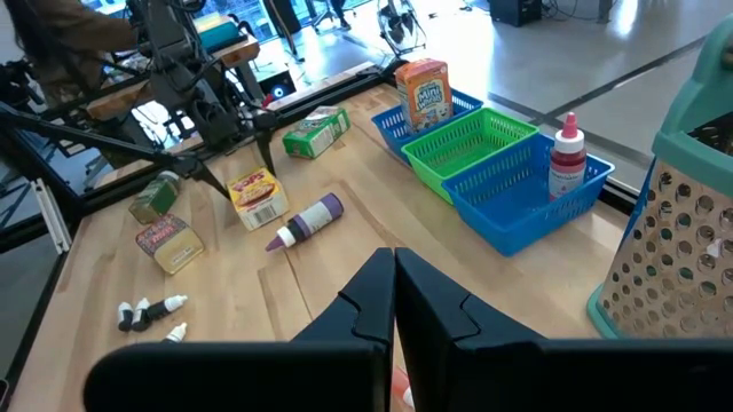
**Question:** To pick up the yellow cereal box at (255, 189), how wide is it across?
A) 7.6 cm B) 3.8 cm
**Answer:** A

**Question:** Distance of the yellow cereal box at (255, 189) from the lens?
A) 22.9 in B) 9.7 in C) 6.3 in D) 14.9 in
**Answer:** A

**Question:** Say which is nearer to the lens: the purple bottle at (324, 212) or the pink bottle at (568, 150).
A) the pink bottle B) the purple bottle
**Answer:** A

